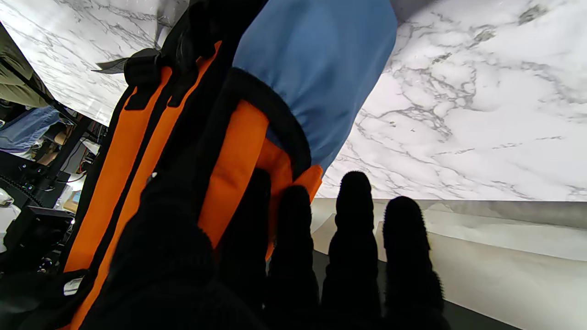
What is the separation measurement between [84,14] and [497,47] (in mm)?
437

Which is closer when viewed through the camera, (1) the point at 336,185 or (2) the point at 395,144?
(2) the point at 395,144

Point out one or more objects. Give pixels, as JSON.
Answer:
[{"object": "blue side pocket", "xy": [321, 69]}]

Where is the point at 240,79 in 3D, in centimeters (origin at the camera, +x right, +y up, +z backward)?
(-2.0, 4.1, -10.7)

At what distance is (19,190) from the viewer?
2.784 ft

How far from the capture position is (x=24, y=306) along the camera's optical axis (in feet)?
0.57

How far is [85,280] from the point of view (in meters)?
0.19

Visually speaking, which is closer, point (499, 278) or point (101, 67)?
point (101, 67)

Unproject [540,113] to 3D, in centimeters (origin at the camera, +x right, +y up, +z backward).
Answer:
(21.0, 5.2, -20.5)

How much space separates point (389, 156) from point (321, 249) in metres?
0.53

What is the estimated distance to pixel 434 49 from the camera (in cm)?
18.9

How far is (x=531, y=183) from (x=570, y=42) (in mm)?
204

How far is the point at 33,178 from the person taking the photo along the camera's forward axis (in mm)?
915

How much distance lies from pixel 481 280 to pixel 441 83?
48.6 centimetres

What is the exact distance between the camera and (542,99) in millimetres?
194

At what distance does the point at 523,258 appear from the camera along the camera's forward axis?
472 mm

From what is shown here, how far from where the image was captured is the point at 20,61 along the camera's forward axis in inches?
40.71

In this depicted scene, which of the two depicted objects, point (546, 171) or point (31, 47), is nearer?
point (546, 171)
